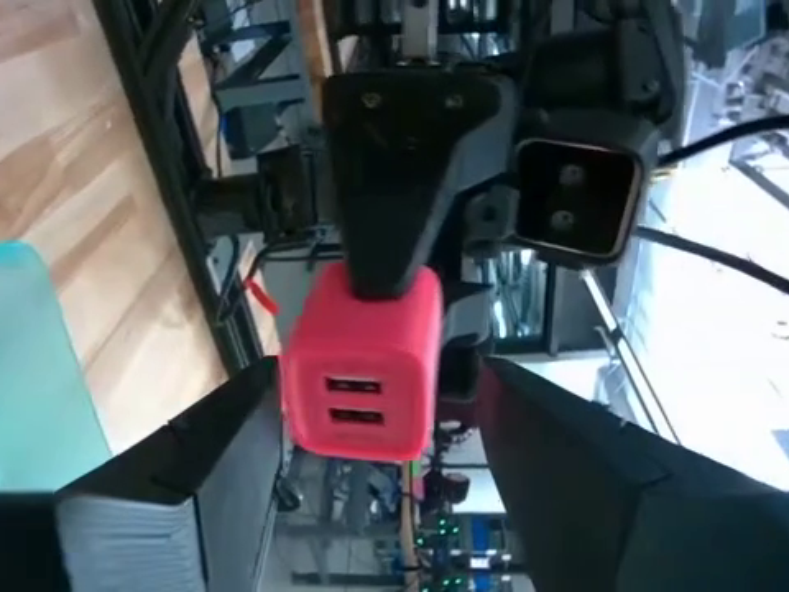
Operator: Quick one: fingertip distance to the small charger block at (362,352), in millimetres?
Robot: Looks like 9 mm.
